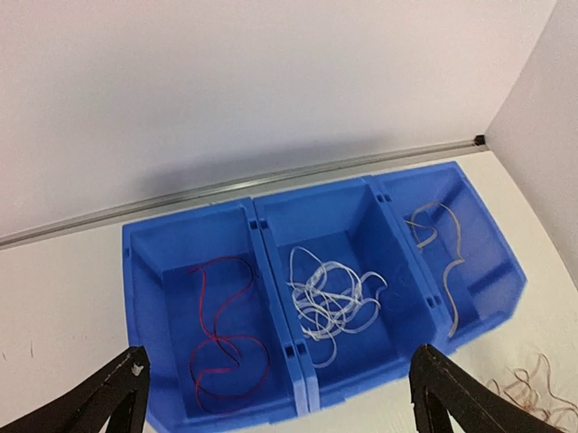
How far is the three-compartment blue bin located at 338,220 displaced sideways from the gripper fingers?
Right: 8.2 cm.
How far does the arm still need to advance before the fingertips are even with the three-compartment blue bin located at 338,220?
About 32.9 cm.
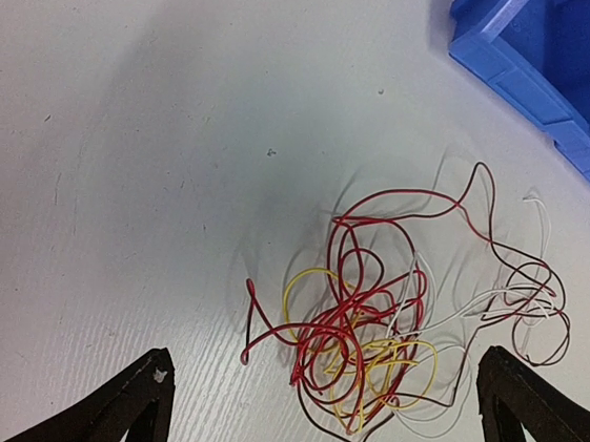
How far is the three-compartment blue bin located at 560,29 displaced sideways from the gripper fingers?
Right: 26.2 cm.
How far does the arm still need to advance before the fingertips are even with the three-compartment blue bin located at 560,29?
About 30.3 cm.
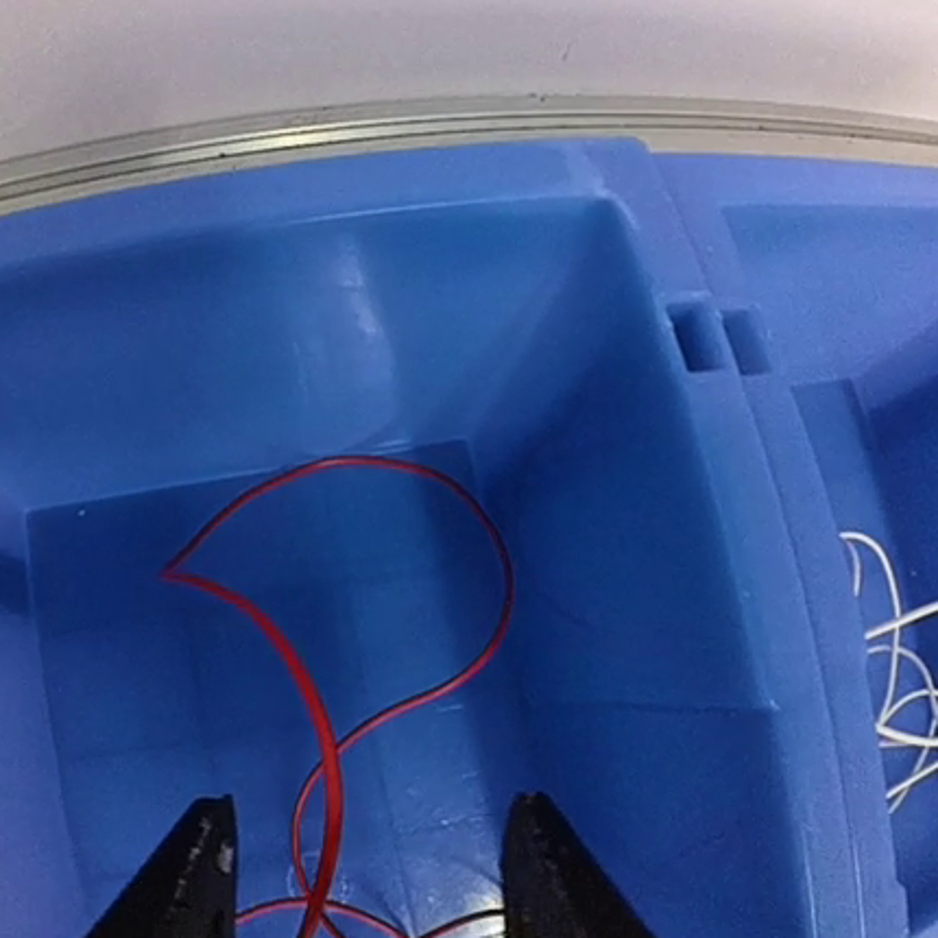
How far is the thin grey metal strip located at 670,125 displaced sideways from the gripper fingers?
Right: 13.4 cm.
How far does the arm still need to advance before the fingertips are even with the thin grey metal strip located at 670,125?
About 26.8 cm.
